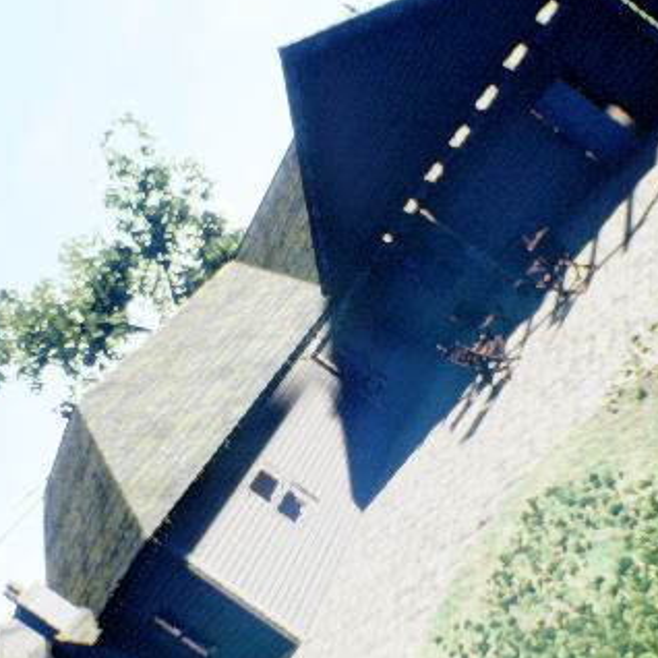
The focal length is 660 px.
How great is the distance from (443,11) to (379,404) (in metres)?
9.02

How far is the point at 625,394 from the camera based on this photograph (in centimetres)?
714

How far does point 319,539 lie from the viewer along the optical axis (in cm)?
1357

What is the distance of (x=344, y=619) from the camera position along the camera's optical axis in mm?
10400

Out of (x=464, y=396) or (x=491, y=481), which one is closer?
(x=491, y=481)

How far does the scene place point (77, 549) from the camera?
1655cm

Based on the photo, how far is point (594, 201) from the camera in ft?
48.7

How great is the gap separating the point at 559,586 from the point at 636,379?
2633mm

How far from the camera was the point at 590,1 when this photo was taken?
14460 mm

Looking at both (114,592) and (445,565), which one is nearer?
(445,565)

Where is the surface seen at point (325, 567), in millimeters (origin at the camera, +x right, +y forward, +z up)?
(-81, 13136, -4968)

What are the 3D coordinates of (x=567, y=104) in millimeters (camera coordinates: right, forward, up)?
(5040, 15052, 4643)

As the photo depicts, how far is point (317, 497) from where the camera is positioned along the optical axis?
1428cm

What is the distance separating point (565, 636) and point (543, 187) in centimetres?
1317

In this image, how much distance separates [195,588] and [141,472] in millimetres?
2855

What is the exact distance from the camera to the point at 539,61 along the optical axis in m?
15.3

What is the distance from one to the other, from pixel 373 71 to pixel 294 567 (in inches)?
455

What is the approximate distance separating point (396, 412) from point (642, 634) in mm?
12928

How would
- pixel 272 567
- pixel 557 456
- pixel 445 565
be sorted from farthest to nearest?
pixel 272 567 > pixel 445 565 > pixel 557 456

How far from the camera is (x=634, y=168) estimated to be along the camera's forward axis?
539 inches

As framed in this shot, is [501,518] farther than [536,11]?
No

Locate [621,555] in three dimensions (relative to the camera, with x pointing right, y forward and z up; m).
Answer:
(2.31, 5.14, -1.81)

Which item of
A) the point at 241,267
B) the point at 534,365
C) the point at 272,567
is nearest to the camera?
the point at 534,365
